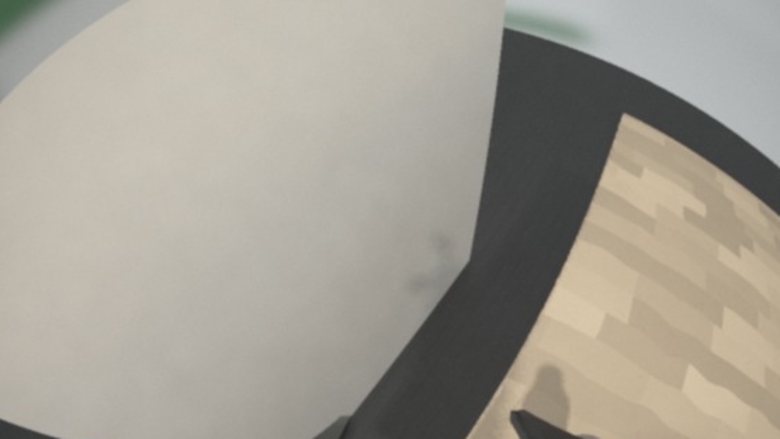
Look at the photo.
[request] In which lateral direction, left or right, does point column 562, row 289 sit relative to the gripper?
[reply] Right, judging by the image.
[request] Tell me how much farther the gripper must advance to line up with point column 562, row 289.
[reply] Something like 24.5cm.
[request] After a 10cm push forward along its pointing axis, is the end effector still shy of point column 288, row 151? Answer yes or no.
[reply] Yes
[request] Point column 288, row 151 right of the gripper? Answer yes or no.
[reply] No
